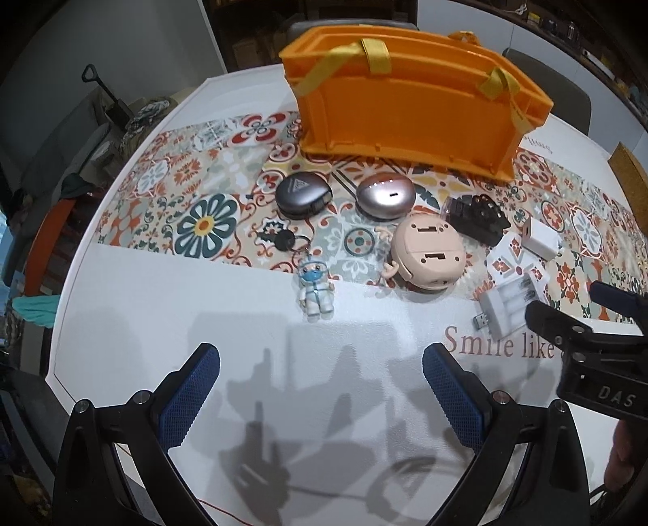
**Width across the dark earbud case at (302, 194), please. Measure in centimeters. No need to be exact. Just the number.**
6

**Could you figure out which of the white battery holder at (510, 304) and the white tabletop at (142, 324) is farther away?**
white tabletop

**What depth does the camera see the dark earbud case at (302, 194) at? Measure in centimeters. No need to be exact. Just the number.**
24

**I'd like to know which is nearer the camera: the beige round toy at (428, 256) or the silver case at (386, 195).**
beige round toy

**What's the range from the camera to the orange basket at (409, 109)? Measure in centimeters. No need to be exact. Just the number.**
21

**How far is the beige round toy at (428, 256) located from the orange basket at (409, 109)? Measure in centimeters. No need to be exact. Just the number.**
16

